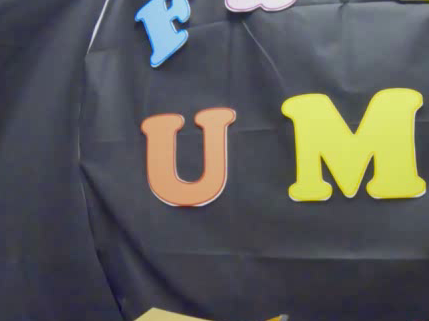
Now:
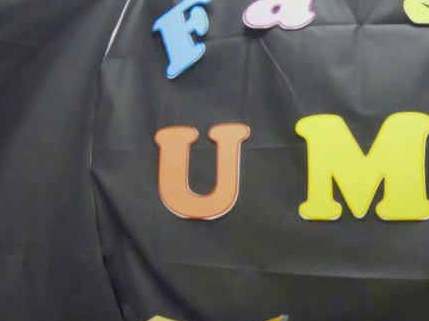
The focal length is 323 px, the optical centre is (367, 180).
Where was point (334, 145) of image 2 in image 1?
[321, 124]
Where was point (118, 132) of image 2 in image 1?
[105, 124]
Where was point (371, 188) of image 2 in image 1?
[361, 167]
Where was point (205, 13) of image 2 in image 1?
[187, 0]
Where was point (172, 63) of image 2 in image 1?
[155, 52]
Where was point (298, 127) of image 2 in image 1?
[284, 108]
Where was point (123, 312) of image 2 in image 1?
[120, 306]
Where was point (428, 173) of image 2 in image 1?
[418, 150]
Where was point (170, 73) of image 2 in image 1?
[154, 62]
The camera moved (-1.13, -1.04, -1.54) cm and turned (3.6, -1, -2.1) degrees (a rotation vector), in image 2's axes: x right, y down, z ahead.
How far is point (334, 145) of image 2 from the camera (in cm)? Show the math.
In image 1: (321, 124)
Lens distortion: too large to triangulate
Depth by eye ≈ 80.3 cm
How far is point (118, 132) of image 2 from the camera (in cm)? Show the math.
In image 1: (105, 124)
Lens distortion: too large to triangulate
Depth by eye ≈ 81.4 cm
